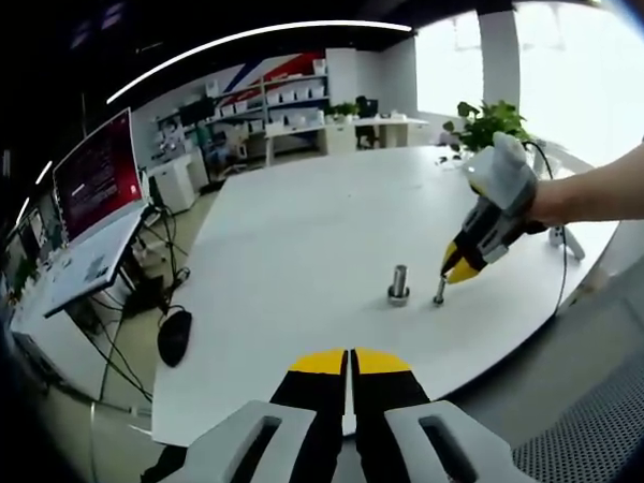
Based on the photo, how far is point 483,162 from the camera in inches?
7.50

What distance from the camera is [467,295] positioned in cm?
31.8

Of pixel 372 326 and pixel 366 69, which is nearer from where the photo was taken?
pixel 372 326

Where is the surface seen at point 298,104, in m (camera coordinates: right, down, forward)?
(-0.615, -3.225, 4.679)

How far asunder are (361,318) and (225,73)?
628.5 cm

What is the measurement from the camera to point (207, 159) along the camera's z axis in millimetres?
3845

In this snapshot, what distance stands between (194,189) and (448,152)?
3.934 m

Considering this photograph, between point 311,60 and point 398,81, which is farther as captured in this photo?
point 311,60

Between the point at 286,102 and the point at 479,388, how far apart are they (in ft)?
18.674

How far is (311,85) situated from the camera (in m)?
4.506

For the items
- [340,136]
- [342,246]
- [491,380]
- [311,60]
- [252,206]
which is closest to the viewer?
[491,380]

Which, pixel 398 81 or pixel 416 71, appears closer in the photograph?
pixel 416 71

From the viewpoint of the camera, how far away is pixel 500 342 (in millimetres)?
230

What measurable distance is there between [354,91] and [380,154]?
4.706 m

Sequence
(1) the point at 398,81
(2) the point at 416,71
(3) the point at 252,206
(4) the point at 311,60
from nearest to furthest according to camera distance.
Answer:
1. (3) the point at 252,206
2. (2) the point at 416,71
3. (1) the point at 398,81
4. (4) the point at 311,60

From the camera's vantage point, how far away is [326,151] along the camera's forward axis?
3109mm

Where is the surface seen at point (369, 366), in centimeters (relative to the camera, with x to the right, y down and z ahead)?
(1.9, 5.2, 8.4)

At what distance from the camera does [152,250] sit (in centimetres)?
213.0

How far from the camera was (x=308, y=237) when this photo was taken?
529 mm

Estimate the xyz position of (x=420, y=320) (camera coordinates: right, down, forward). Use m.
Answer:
(0.145, 0.118, 0.303)

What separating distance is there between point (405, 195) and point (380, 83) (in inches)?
217.99

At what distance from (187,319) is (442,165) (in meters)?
1.075

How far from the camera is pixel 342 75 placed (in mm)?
4362
